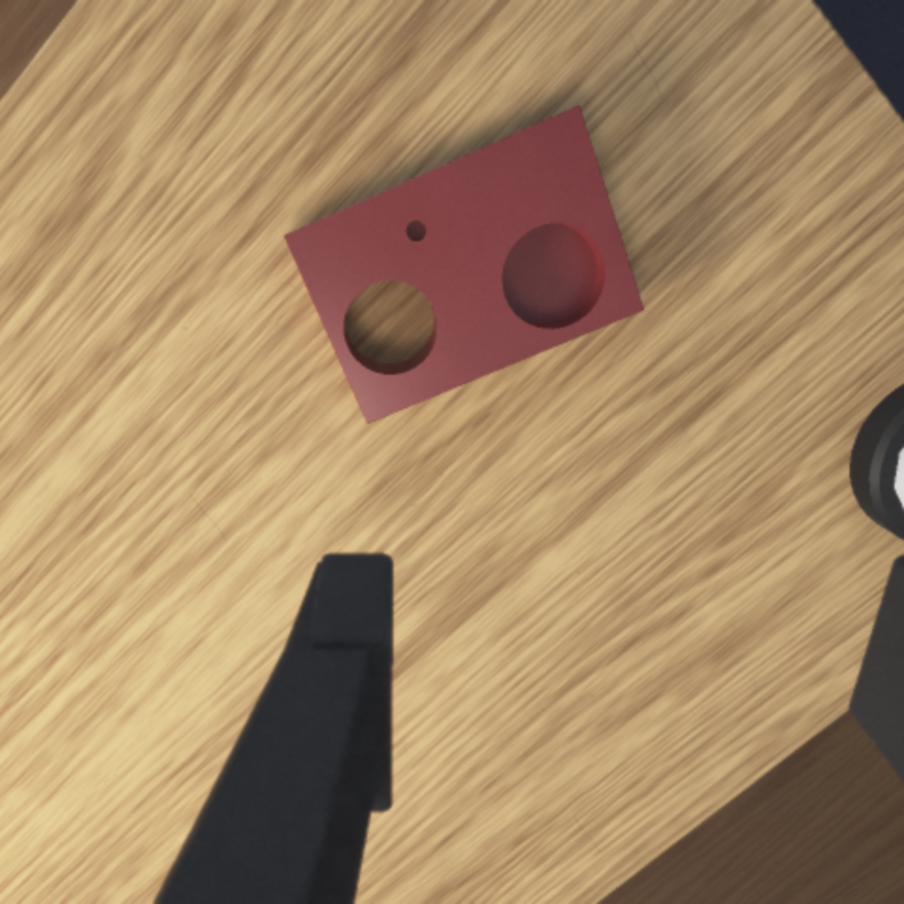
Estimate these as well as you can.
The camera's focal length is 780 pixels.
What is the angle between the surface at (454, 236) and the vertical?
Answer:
90°
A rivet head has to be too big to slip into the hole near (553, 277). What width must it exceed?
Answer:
1.8 inches
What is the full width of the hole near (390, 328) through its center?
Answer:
1.6 inches
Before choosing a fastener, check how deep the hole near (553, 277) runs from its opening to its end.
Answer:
0.6 inches
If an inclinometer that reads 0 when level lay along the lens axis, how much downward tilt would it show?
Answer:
72°
